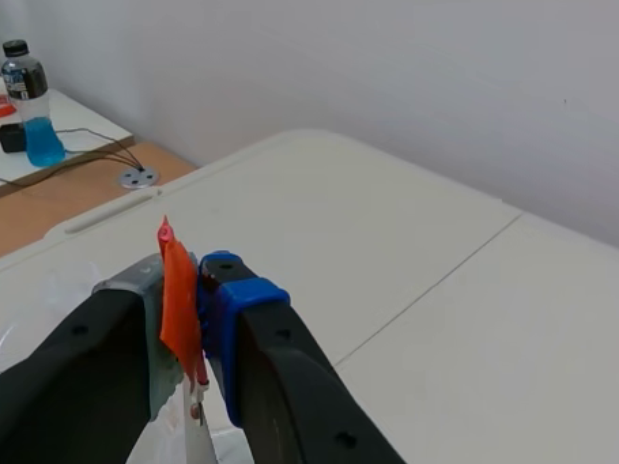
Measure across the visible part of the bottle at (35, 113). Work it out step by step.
Actual size ≈ 22.0 cm
Endpoints: (13, 41), (51, 164)
Size in pixels = sqrt((51 - 13)^2 + (164 - 41)^2) = 129 px
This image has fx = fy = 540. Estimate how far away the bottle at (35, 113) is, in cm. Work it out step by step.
Depth = focal length * actual size / size in pixels = 540 * 22.0 / 129 = 92.1 cm
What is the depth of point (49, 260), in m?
0.453
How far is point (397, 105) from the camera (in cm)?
61.8
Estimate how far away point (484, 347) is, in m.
0.374
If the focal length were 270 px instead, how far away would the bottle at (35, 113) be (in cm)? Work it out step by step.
Depth = focal length * actual size / size in pixels = 270 * 22.0 / 129 = 46.0 cm
